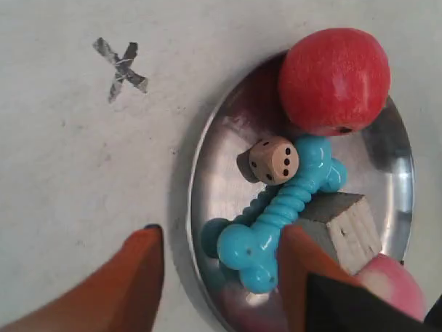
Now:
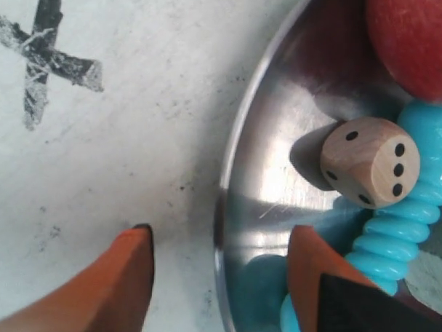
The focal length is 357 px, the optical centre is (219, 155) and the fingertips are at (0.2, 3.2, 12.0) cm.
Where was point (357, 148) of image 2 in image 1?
[267, 148]
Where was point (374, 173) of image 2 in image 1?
[274, 160]
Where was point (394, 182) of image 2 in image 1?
[284, 168]
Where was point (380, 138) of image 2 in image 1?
[278, 143]
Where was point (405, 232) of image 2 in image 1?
[292, 203]
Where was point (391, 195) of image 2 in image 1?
[282, 174]
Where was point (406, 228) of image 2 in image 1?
[293, 201]
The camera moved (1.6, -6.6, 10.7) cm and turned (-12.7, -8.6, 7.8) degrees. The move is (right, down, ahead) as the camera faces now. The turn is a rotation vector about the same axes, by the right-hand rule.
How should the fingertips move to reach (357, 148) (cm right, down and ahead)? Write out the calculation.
In image 1: (267, 148)
Lens distortion: small
Without the rotation = (267, 148) rotated by (12.7, 8.6, -7.8) degrees = (319, 55)
Disparity in y = 55 − 148 = -93 px
Pixels from centre = 55 − 155 = -100 px
Depth = (focal length × move down − pixels from centre × move ahead) / disparity = (357 × (-6.6) − (-100) × 10.7) / (-93) = (-2356.2 − (-1070)) / (-93) = -1286.2 / (-93) = 13.8 cm
Right of the camera = (x − centre x) × depth / focal length = (357 − 219) × 13.8 / 357 = 5.3 cm
Down from the camera = (y − centre y) × depth / focal length = (148 − 155) × 13.8 / 357 = -0.3 cm
Offset = (right, down, depth) − fingertips = (5.3, -0.3, 13.8) − (0.2, 3.2, 12.0) = (5.1, -3.5, 1.8) cm
Is that point where the fingertips would close? no
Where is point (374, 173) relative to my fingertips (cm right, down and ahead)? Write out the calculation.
In image 1: (274, 160)
Lens distortion: small
Without the rotation = (274, 160) rotated by (12.7, 8.6, -7.8) degrees = (327, 67)
Disparity in y = 67 − 173 = -106 px
Pixels from centre = 67 − 155 = -88 px
Depth = (focal length × move down − pixels from centre × move ahead) / disparity = (357 × (-6.6) − (-88) × 10.7) / (-106) = (-2356.2 − (-941.6)) / (-106) = -1414.6 / (-106) = 13.3 cm
Right of the camera = (x − centre x) × depth / focal length = (374 − 219) × 13.3 / 357 = 5.8 cm
Down from the camera = (y − centre y) × depth / focal length = (173 − 155) × 13.3 / 357 = 0.7 cm
Offset = (right, down, depth) − fingertips = (5.8, 0.7, 13.3) − (0.2, 3.2, 12.0) = (5.6, -2.5, 1.3) cm
Is that point where the fingertips would close? no
